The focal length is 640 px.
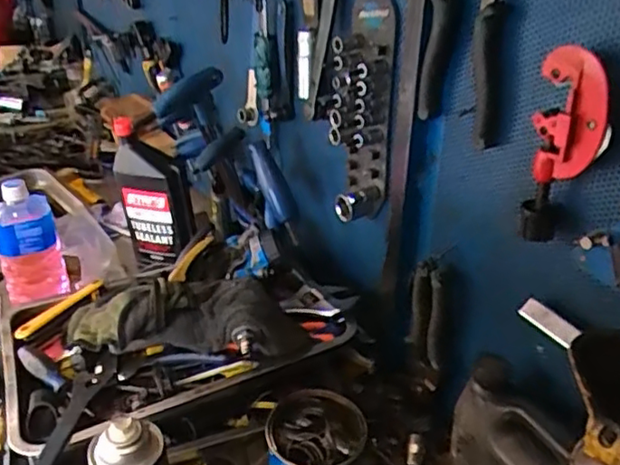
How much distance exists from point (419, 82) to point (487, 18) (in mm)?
103

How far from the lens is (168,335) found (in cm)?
69.9

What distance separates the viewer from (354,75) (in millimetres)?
658

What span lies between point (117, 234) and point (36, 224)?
0.303m

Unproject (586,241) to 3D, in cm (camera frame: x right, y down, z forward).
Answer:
(20.1, 0.6, 47.1)

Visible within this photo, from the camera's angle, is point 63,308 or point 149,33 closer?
point 63,308

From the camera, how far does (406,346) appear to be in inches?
28.76

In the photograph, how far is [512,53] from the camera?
1.682 feet

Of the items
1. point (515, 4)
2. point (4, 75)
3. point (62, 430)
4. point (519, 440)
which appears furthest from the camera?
point (4, 75)

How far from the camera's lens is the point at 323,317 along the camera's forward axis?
75.0cm

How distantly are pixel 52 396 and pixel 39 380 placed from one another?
0.028 meters

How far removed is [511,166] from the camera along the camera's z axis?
573mm

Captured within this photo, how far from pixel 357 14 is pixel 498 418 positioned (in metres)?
0.415

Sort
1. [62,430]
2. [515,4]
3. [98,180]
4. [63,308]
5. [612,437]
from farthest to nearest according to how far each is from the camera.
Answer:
[98,180], [63,308], [62,430], [515,4], [612,437]

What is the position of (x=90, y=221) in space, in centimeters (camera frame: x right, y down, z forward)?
(-35.7, -1.8, 102.0)

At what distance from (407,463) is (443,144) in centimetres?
35.1

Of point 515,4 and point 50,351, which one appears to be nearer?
point 515,4

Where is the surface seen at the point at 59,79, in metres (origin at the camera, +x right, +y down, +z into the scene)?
(-0.665, -0.407, 1.654)

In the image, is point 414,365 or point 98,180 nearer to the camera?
point 414,365

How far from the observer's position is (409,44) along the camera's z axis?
0.605 metres

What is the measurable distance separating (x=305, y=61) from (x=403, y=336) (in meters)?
0.337

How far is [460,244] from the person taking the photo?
0.637 m

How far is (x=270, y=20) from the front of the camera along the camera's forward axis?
81.6 cm
